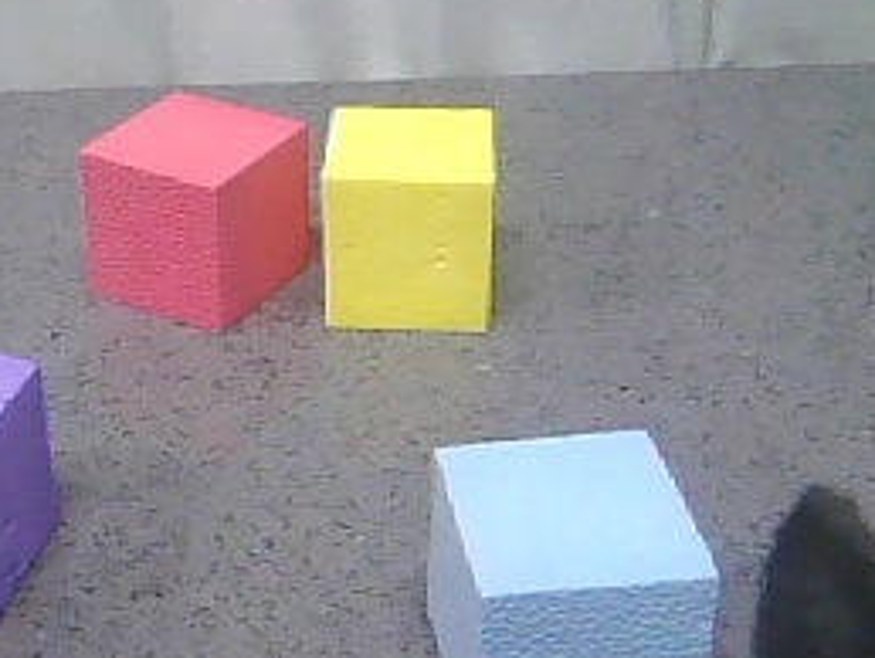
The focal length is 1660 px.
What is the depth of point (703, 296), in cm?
62.5
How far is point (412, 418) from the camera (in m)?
0.557
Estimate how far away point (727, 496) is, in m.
0.520
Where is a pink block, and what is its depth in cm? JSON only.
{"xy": [198, 181], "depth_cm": 57.6}
